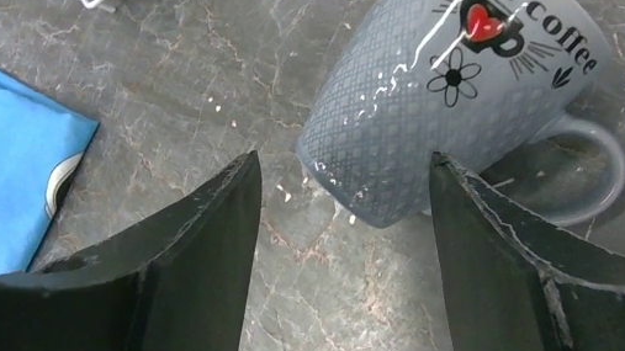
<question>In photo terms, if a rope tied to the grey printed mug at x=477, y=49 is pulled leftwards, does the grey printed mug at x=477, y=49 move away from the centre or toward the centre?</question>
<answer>toward the centre</answer>
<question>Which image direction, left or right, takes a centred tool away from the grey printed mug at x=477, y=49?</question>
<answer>left</answer>
